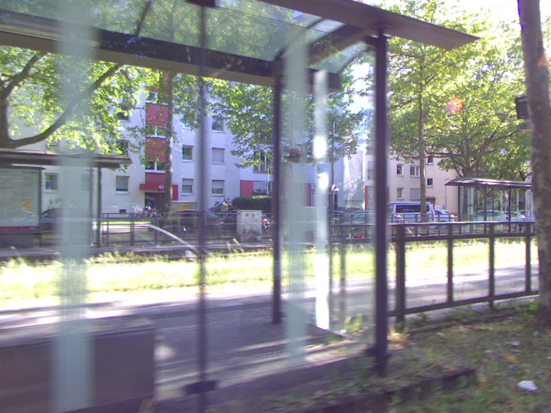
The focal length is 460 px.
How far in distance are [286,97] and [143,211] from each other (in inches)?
1270

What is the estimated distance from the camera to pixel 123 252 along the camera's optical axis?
11343 millimetres

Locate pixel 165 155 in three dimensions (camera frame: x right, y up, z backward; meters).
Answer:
(-3.57, 1.58, -14.74)

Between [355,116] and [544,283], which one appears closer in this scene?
[544,283]

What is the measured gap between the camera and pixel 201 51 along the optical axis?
2519 millimetres

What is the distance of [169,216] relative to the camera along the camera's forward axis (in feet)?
48.6

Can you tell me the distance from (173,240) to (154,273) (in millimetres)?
5424

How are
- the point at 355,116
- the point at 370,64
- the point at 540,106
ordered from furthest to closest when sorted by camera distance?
the point at 355,116 → the point at 540,106 → the point at 370,64

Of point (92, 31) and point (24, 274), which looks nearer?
point (92, 31)

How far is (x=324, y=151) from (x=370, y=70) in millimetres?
837

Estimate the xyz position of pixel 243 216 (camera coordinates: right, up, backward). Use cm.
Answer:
(-108, -31, -1537)

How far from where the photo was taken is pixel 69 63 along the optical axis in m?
2.22

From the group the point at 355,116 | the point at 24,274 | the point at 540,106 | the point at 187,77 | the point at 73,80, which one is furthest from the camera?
the point at 355,116

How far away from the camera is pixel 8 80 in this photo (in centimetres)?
2034

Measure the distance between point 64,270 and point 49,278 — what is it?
0.41 m

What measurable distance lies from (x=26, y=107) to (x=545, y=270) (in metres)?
28.6

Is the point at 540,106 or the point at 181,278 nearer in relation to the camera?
the point at 540,106

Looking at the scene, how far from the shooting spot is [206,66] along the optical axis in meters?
2.55

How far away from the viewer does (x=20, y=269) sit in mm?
7651

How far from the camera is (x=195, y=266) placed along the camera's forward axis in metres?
9.11

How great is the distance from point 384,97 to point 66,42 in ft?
6.70

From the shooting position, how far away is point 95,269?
8272 mm

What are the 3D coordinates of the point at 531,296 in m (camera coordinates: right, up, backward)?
(2.90, -0.98, -5.29)
